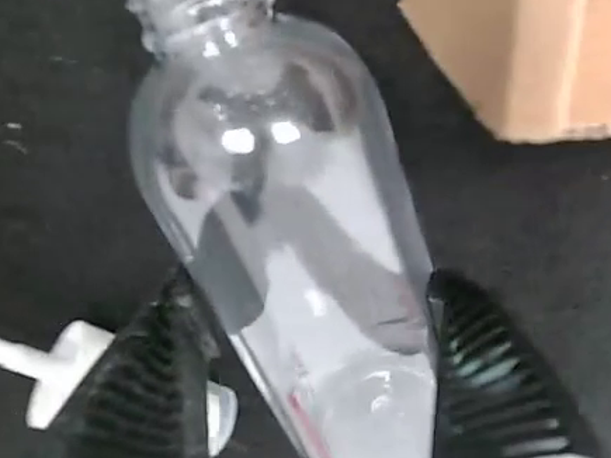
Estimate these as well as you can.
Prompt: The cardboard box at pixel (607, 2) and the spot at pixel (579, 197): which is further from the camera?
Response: spot at pixel (579, 197)

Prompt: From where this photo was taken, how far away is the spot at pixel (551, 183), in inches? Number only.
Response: 5

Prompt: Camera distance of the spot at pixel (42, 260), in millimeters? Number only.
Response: 136

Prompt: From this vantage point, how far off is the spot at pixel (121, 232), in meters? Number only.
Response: 0.13

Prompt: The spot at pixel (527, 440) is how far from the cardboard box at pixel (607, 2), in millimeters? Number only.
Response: 76

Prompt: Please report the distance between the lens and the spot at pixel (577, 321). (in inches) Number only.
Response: 6

